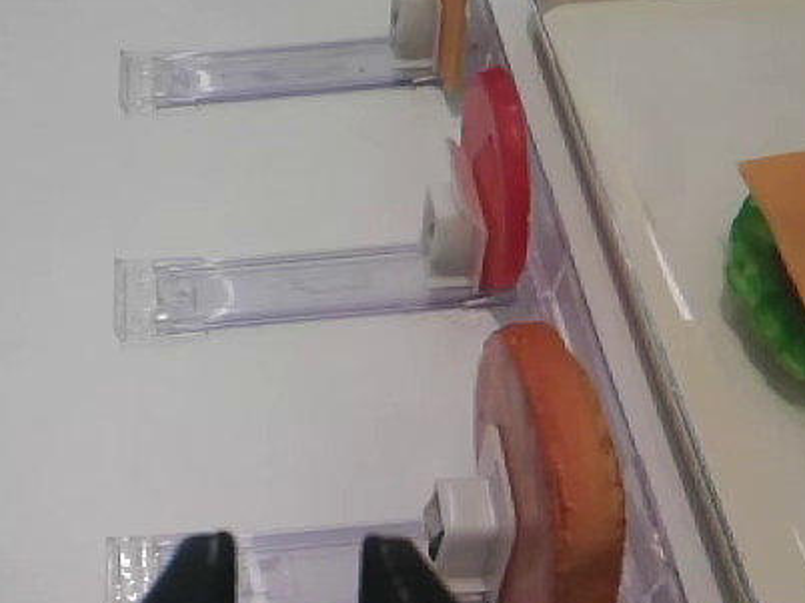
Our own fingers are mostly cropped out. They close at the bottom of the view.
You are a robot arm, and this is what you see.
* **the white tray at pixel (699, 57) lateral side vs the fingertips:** right
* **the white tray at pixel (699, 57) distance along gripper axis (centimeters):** 36.9
